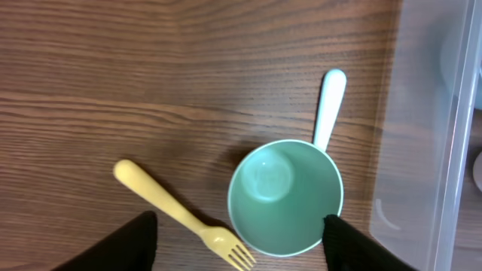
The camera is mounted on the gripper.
Which vertical way does the arm shift, in its camera's picture, to aim straight at the container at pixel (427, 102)?
Up.
lateral delta fingertips to the container
Use m.
0.137 metres right.
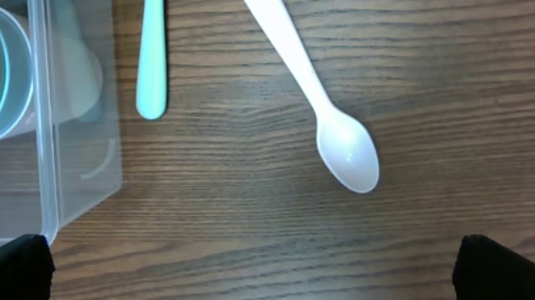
lateral delta fingertips to the white spoon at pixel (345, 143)
Use m.
0.061 metres right.
